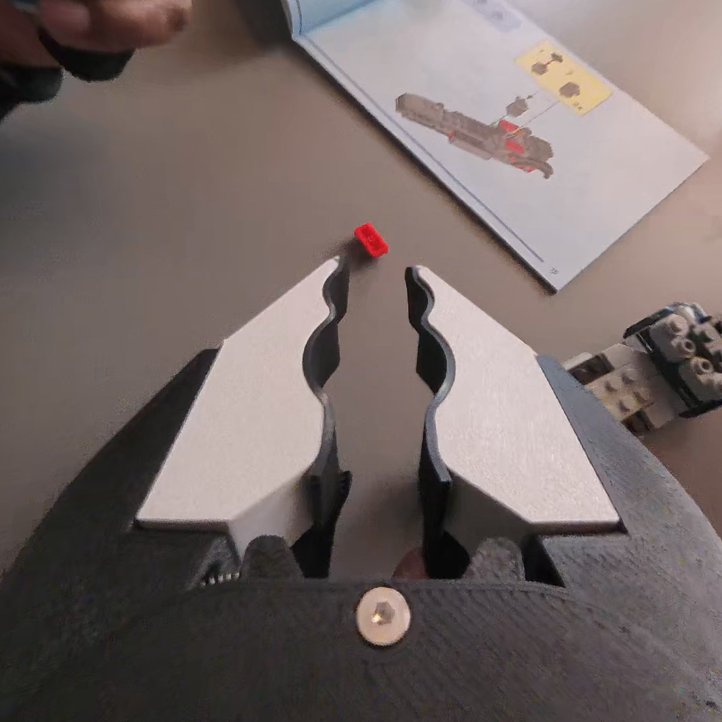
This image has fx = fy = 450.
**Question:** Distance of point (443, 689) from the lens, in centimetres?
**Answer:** 4.9 cm

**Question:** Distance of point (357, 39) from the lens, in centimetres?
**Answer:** 23.0 cm

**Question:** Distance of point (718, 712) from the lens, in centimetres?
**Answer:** 4.7 cm

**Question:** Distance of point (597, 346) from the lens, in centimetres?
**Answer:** 18.6 cm

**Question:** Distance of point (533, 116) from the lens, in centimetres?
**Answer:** 21.9 cm

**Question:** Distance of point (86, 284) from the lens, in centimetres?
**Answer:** 18.7 cm

